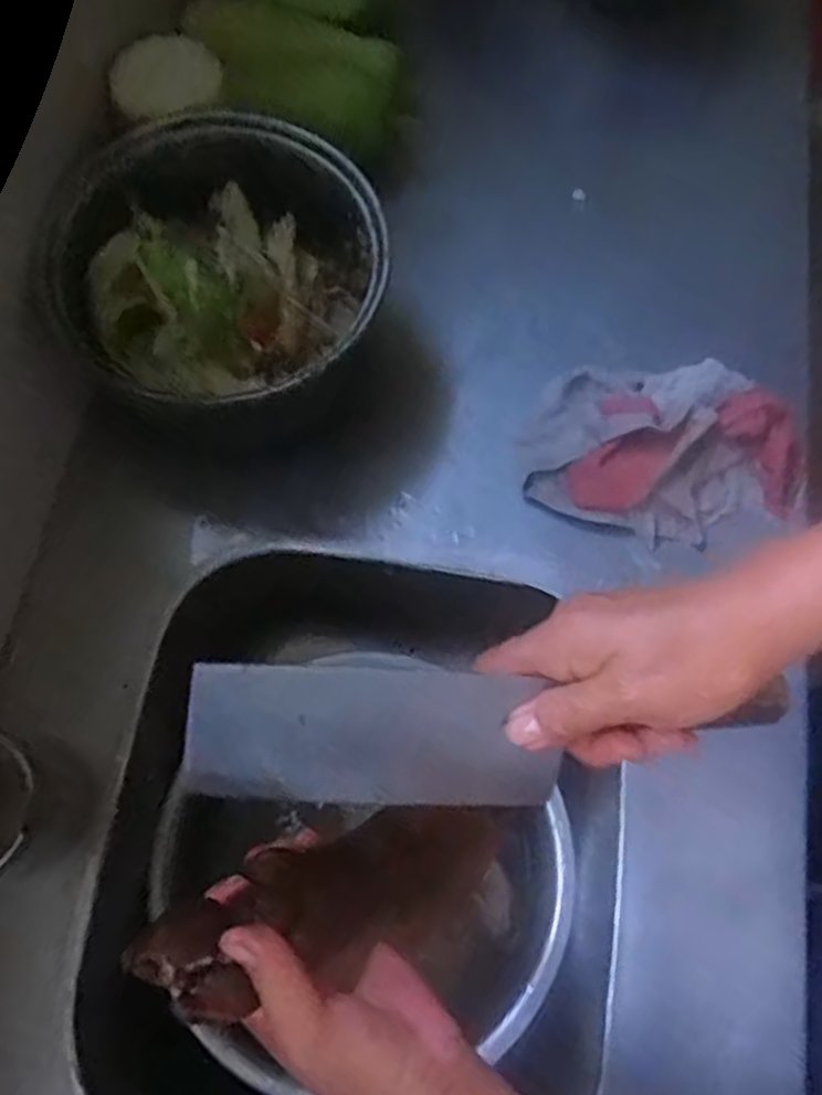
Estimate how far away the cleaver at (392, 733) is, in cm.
36.3
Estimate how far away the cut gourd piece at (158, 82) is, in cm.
54.6
